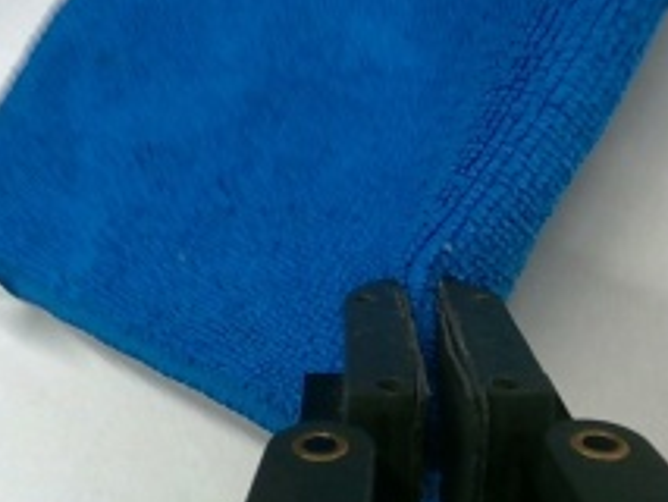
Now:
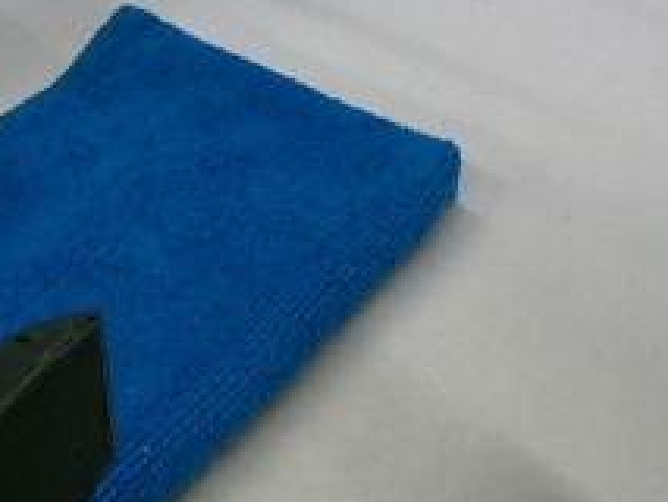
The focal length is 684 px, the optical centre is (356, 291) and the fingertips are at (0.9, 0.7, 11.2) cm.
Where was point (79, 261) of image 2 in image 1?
[306, 77]
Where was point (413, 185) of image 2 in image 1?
out of view
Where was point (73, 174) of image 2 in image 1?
out of view
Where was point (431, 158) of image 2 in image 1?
out of view
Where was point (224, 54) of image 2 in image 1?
out of view
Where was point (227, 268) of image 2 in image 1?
[491, 10]
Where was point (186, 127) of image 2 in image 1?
out of view
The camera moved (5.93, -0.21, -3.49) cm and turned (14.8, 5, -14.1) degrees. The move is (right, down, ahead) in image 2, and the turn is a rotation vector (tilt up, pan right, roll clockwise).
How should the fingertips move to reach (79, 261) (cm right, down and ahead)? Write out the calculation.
In image 1: (306, 77)
Lens distortion: small
Corrected for the turn = (306, 77) rotated by (-14.8, -5, 14.1) degrees = (280, 245)
Parallax in x = 280 - 79 = 201 px
Pixels from centre = 280 - 356 = -76 px
Depth = (focal length * move right - pixels from centre * move ahead) / parallax = (684 * 5.93 - (-76) * (-3.49)) / 201 = (4056.12 - 265.24) / 201 = 3790.88 / 201 = 18.9 cm
Right of the camera = (x - centre x) * depth / focal length = (79 - 356) * 18.9 / 684 = -7.7 cm
Down from the camera = (y - centre y) * depth / focal length = (261 - 291) * 18.9 / 684 = -0.8 cm
From the fingertips = (right, down, depth) - fingertips = (-7.7, -0.8, 18.9) - (0.9, 0.7, 11.2) = (-8.6, -1.5, 7.7) cm
Would the fingertips close on that exact spot? no
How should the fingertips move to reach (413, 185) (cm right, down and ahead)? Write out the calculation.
In image 1: out of view, so can't triangulate
Estimated depth: about 17.7 cm
Right of the camera = (x - centre x) * depth / focal length = (413 - 356) * 17.7 / 684 = 1.5 cm
Down from the camera = (y - centre y) * depth / focal length = (185 - 291) * 17.7 / 684 = -2.7 cm
From the fingertips = (right, down, depth) - fingertips = (1.5, -2.7, 17.7) - (0.9, 0.7, 11.2) = (0.6, -3.4, 6.5) cm
Would the fingertips close on that exact spot? no
